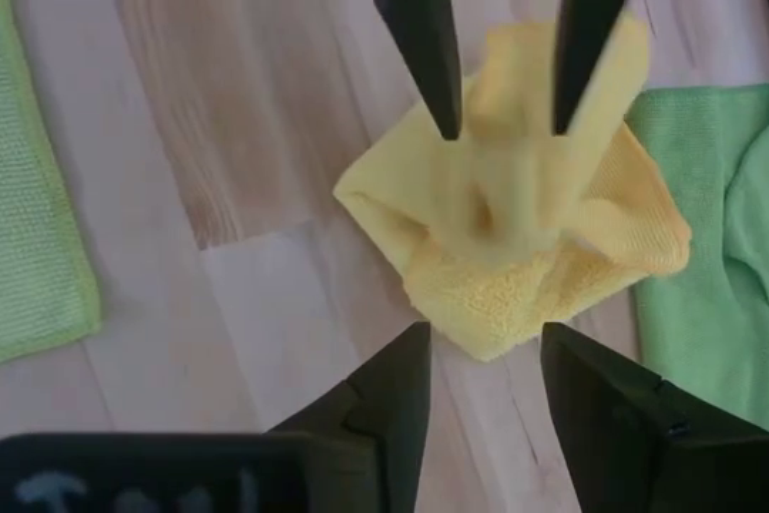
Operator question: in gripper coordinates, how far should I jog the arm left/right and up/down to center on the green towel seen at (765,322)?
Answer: right: 193 mm and down: 84 mm
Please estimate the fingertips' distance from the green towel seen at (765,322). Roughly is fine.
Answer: 267 mm
